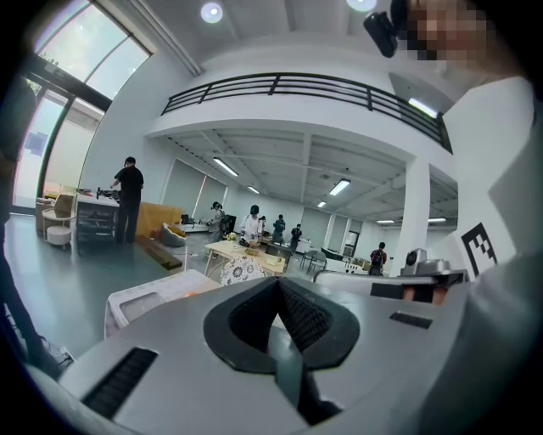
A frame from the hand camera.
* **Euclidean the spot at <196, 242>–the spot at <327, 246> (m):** 4.9
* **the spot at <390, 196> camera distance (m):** 2.7
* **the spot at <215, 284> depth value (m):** 0.8
